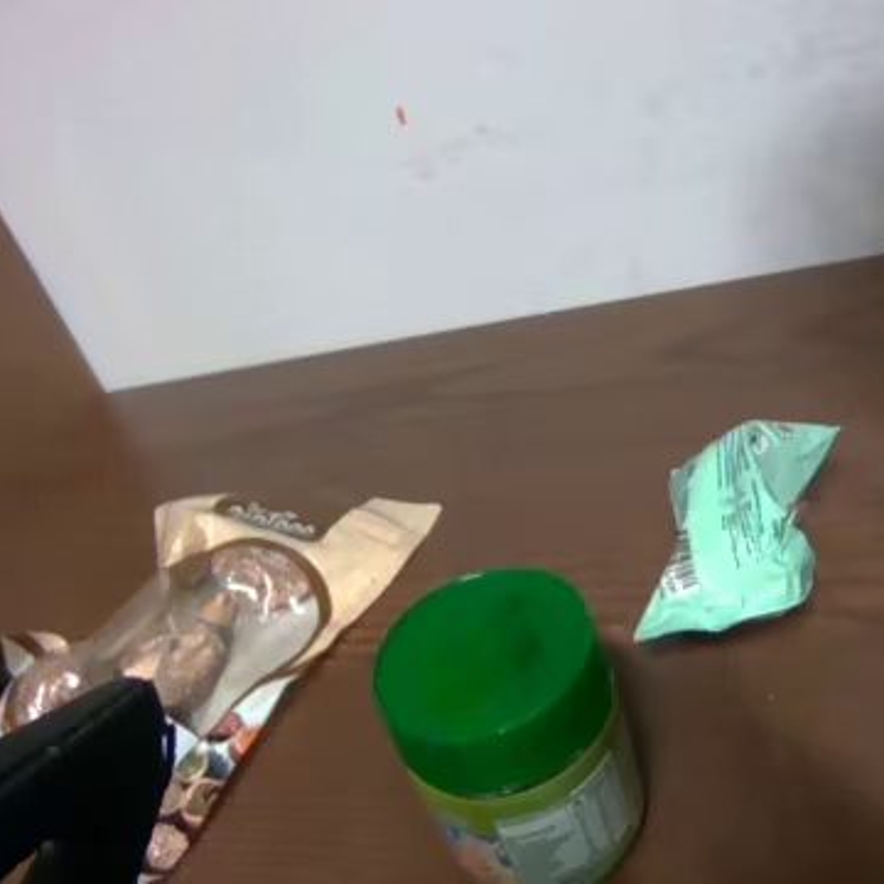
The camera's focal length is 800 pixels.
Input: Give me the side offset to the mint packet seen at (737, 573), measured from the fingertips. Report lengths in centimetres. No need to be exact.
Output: right 7 centimetres
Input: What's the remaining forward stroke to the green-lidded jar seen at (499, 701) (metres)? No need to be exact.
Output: 0.09 metres
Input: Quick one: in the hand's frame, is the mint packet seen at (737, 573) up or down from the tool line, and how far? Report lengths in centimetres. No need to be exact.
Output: down 10 centimetres
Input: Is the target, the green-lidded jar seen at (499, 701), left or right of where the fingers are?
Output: left
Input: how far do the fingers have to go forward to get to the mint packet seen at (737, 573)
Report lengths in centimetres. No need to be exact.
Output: 17 centimetres
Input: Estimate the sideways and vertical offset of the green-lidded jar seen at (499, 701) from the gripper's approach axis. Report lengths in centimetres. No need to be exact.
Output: left 1 centimetre; down 8 centimetres
